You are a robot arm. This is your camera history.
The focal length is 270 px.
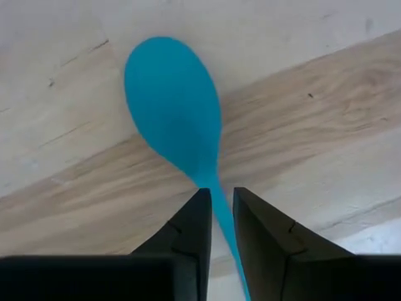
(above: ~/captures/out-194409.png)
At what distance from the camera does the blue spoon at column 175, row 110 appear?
around 12.2 cm
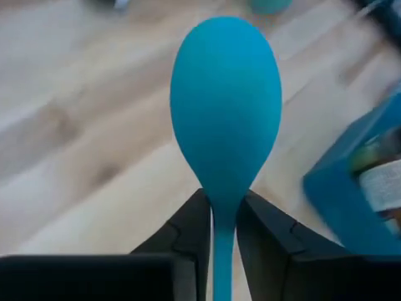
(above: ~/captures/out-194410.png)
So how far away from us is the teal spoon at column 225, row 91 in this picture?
around 8.7 cm
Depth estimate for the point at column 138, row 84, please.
around 26.3 cm
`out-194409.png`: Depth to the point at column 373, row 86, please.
around 13.7 cm
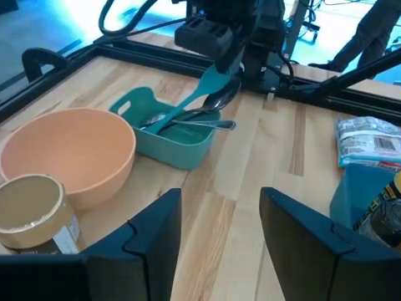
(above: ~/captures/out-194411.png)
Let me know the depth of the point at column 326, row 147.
around 47.0 cm
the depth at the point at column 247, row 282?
around 29.3 cm
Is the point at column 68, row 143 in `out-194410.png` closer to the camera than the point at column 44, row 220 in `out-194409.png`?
no
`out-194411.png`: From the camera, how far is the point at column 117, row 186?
around 31.5 cm
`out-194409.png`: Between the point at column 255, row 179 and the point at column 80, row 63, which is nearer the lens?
the point at column 80, row 63
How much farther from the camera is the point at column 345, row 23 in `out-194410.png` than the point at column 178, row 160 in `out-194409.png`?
33.6 cm
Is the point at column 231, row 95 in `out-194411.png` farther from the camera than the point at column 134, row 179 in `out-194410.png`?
yes
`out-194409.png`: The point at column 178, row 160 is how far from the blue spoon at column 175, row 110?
around 2.4 cm
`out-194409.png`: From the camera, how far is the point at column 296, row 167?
around 15.0 cm
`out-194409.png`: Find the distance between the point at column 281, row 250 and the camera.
around 6.1 cm
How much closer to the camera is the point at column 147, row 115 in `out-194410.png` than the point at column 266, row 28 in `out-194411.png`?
23.1 cm
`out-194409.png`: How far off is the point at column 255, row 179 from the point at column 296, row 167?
around 2.3 cm
